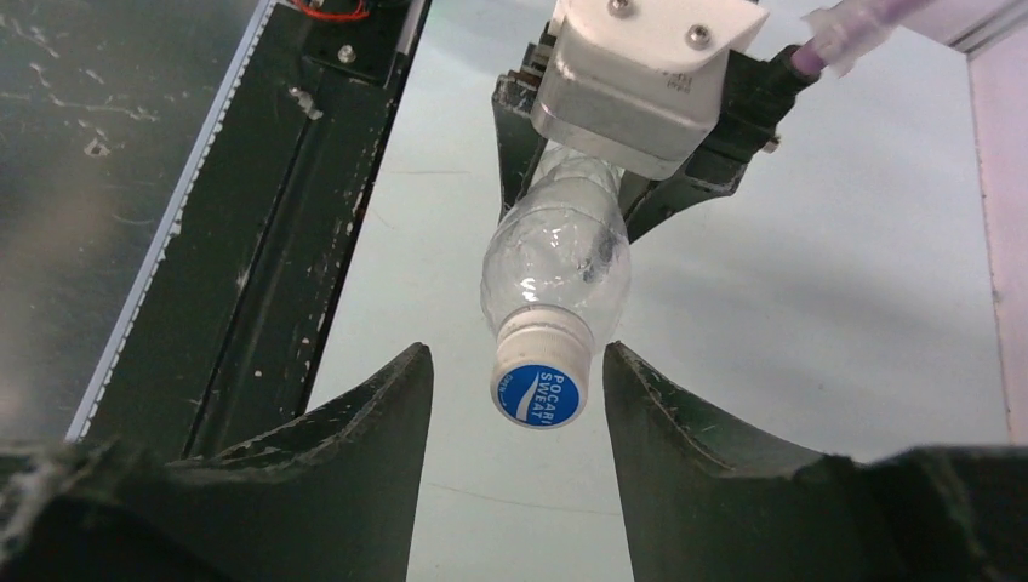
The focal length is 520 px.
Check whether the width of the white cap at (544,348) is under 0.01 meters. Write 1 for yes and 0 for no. 0
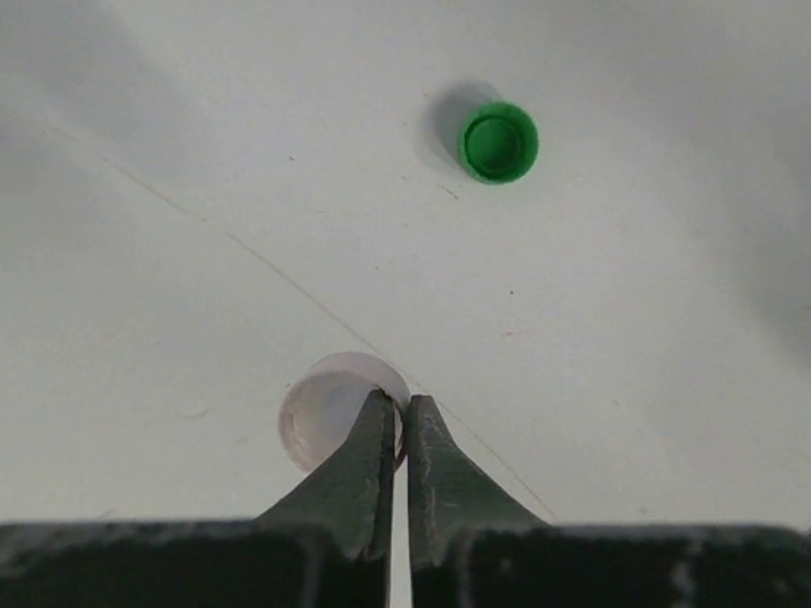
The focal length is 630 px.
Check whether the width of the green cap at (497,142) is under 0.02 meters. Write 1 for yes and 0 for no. 0
